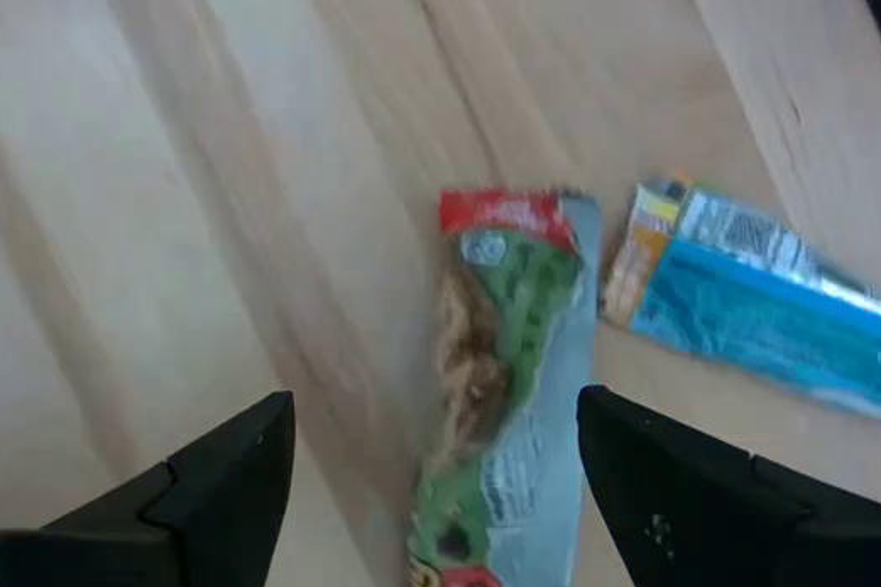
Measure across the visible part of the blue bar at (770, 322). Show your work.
Actual size ≈ 3.5 cm
Edge pixels: (753, 372), (801, 237)
Size in pixels = √((801 − 753)² + (372 − 237)²) = 143 px
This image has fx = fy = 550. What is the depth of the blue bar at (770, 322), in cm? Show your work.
Depth = focal length × actual size ÷ size in pixels = 550 × 3.5 ÷ 143 = 13.5 cm
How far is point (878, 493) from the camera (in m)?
0.145
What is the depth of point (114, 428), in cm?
13.4
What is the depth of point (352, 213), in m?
0.138
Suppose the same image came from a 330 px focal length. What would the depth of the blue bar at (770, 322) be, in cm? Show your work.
Depth = focal length × actual size ÷ size in pixels = 330 × 3.5 ÷ 143 = 8.1 cm
